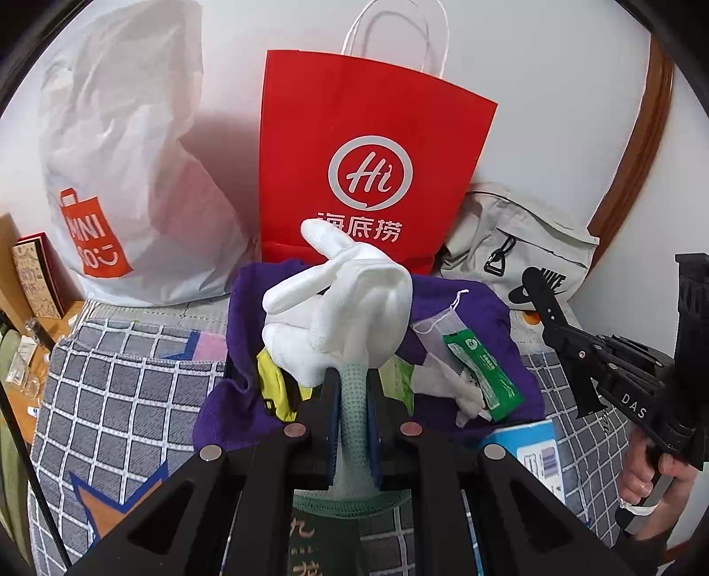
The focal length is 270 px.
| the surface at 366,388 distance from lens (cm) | 10.8 |
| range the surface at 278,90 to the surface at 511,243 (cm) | 34.5 |
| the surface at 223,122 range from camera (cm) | 26.7 |
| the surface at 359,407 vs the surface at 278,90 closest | surface at 359,407 |
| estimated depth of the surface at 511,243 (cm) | 33.1 |
